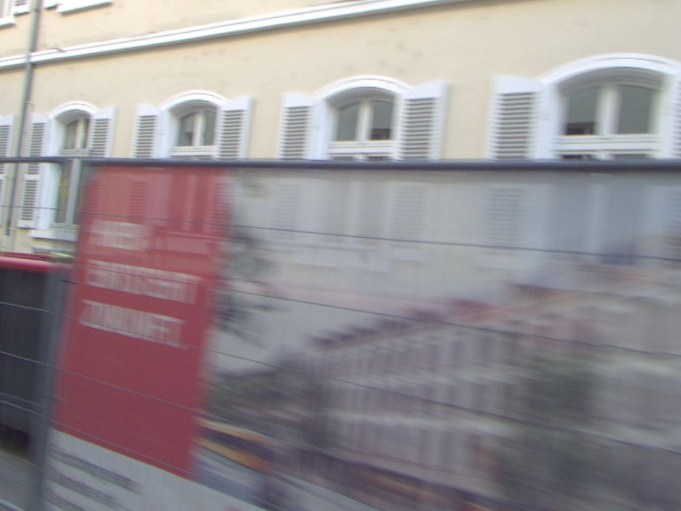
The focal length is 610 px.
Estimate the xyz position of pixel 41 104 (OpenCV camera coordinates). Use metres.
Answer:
(-5.38, -2.61, 11.06)

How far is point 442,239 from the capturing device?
6.68 feet

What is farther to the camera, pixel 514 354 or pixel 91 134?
pixel 91 134

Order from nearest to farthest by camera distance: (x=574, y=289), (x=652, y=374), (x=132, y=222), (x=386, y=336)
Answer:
(x=652, y=374) → (x=574, y=289) → (x=386, y=336) → (x=132, y=222)

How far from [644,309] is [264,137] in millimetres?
7076

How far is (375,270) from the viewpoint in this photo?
217 cm

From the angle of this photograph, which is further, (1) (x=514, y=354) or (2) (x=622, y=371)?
(1) (x=514, y=354)

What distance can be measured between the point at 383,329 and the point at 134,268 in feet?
4.26

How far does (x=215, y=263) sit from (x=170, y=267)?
0.84ft

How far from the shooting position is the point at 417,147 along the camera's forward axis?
7.09m

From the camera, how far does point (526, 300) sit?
6.22 feet

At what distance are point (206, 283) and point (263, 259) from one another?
320 millimetres

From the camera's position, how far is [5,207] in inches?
446

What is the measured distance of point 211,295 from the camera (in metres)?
2.55

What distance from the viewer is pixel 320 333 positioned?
2274 millimetres

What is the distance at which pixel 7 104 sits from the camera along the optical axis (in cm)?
1162

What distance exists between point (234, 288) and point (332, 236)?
1.68 feet

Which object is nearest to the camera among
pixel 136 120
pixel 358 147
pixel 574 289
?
pixel 574 289

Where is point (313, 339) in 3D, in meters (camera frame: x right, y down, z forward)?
(-0.10, 0.31, 2.28)

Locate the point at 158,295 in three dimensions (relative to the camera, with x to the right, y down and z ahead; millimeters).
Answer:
(-812, 174, 2712)

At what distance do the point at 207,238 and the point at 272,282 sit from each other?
0.38 metres

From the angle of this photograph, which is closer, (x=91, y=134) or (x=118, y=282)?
(x=118, y=282)

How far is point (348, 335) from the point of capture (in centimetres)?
220
